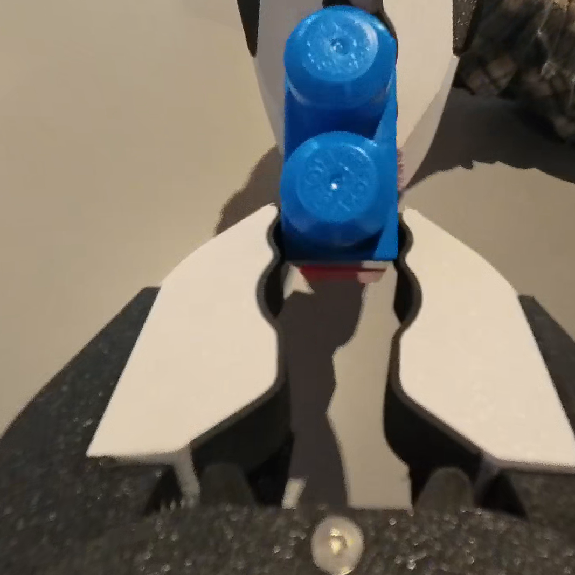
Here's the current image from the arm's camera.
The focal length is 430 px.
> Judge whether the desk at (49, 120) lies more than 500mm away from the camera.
no
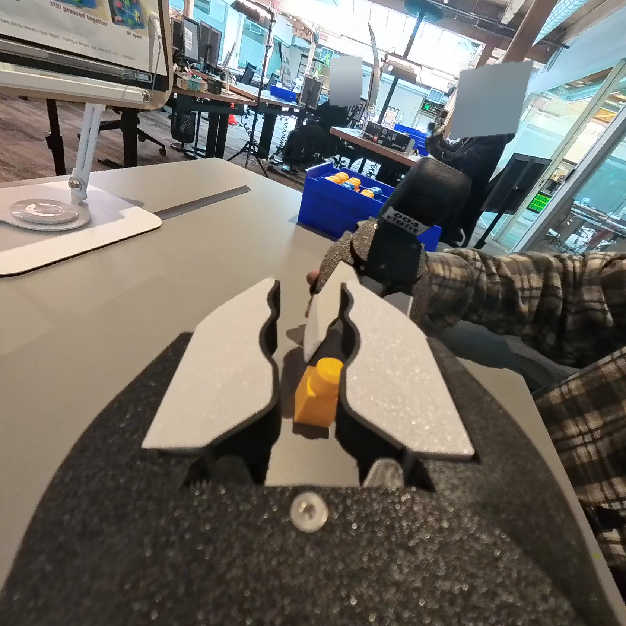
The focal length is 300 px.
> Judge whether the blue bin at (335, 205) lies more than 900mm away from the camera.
no
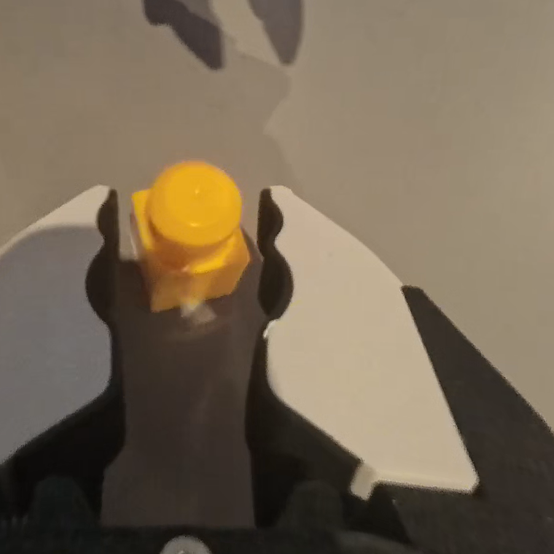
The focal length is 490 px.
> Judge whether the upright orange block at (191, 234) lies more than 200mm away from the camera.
no
